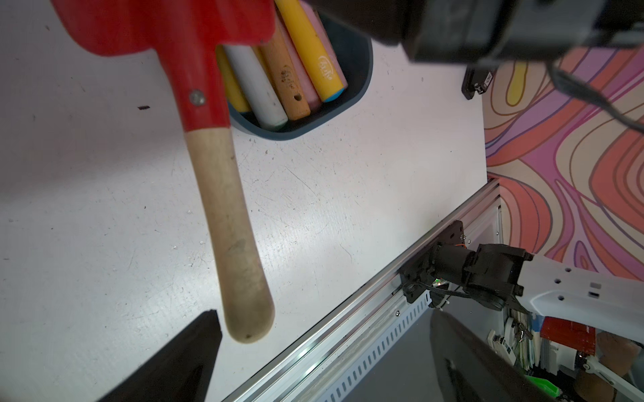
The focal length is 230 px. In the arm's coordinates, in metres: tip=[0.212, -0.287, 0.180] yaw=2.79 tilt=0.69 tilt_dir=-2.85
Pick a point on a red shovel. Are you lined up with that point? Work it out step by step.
Red shovel: at (179, 28)
Where the gripper would land if lowered straight down: (234, 239)
Gap right in the picture ≈ -0.046 m
Gap up in the picture ≈ 0.108 m
Picture right, in the arm's axes = (cos(yaw), sin(yaw)) = (cos(2.79), sin(2.79)) = (-0.939, 0.344)
Picture up, in the arm's axes = (-sin(yaw), cos(yaw)) = (-0.344, -0.939)
Move = gap right * picture right + gap up * picture up = -0.046 * (-0.939, 0.344) + 0.108 * (-0.344, -0.939) = (0.006, -0.117) m
Target = tip + move = (0.212, -0.287) + (0.006, -0.117) = (0.218, -0.404) m
Length of the move = sqrt(0.006^2 + (-0.117)^2) = 0.117 m
Lined up (within 0.02 m)? 0.117 >= 0.02, so no
